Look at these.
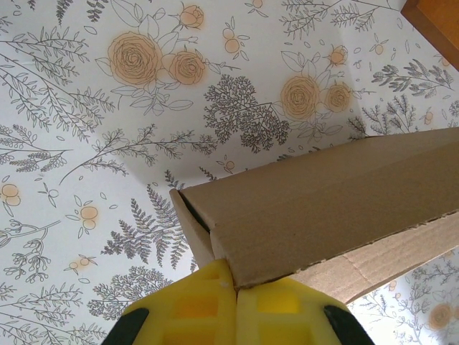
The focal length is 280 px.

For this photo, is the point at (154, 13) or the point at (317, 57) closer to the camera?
That would be the point at (154, 13).
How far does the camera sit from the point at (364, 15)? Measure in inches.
Roughly 10.4 in.
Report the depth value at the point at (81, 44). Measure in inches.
The point at (81, 44) sits about 8.1 in away.
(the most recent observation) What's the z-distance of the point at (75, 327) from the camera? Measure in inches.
Roughly 9.6 in.
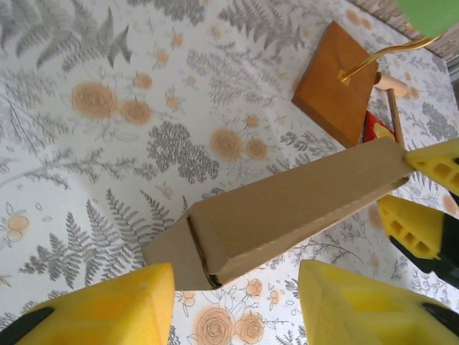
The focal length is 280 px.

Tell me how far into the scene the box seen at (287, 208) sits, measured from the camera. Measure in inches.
Close to 5.9 in.
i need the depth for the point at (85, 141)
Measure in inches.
The camera is 10.3 in from the point at (85, 141).
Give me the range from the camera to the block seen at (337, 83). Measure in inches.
That's 17.3 in.
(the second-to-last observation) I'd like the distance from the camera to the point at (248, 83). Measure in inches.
Depth: 9.7 in.
